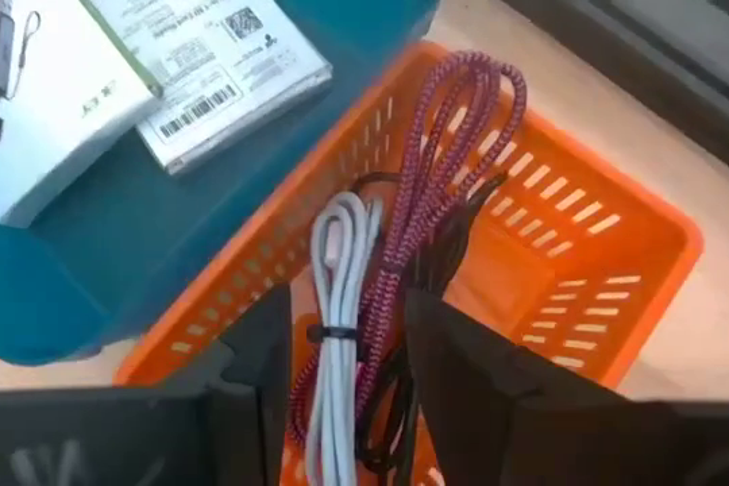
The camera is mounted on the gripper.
**Tell me whether the orange basket at x=587, y=230 is above or below the gripper axis in the wrist view, and how far.**
3mm up

**sideways offset the orange basket at x=587, y=230 vs gripper**
89mm right

**What distance separates the orange basket at x=587, y=230 from the camera?**
160mm

